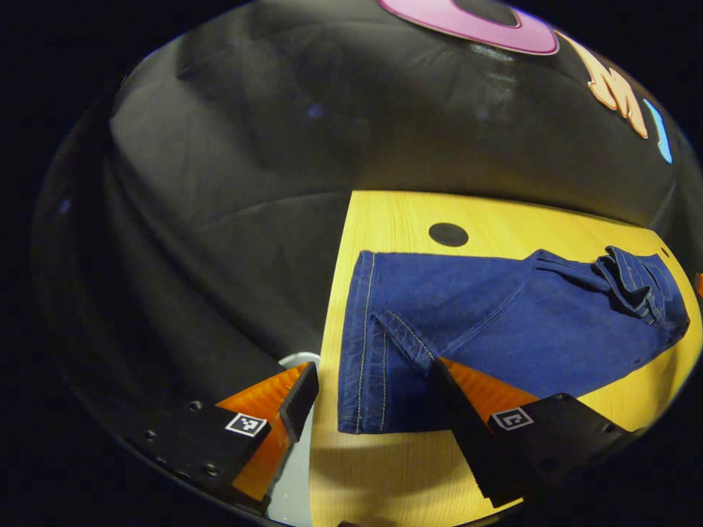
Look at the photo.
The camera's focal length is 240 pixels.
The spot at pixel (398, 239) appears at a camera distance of 10.5 inches.
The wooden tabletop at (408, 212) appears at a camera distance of 12.2 inches.
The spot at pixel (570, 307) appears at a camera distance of 5.9 inches.
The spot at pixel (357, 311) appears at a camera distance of 7.4 inches.
